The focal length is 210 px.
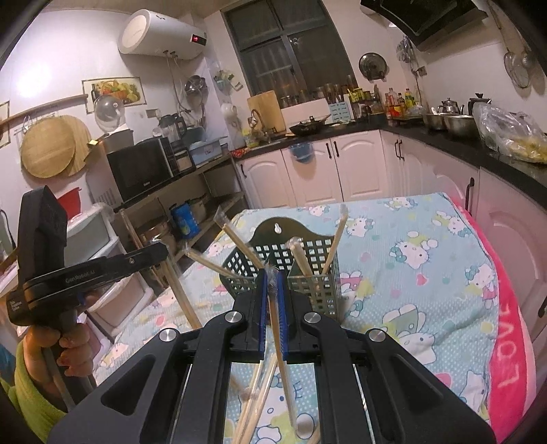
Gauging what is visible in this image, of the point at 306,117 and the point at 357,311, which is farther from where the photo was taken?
the point at 306,117

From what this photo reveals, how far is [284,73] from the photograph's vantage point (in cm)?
187.7

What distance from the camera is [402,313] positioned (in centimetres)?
24.9

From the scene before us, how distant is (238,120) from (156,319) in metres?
2.158

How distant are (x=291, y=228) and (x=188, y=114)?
1.972m

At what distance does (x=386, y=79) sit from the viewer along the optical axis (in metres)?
1.463

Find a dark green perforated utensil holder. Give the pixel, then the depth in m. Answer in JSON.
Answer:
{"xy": [308, 273], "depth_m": 0.261}

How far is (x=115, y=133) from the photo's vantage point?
28.44 inches

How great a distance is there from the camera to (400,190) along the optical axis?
1209 millimetres

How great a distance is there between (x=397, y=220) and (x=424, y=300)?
0.272m

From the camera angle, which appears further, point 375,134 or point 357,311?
point 375,134

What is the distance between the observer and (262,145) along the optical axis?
6.647 feet

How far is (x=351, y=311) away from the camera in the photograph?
296mm

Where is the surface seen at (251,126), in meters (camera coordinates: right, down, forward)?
(-0.187, -0.910, 1.797)

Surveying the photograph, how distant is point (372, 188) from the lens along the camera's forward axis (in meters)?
1.579

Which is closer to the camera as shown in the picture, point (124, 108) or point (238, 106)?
point (124, 108)

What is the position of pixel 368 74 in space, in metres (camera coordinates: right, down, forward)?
(0.941, -1.473, 1.506)

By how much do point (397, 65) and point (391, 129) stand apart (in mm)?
1137
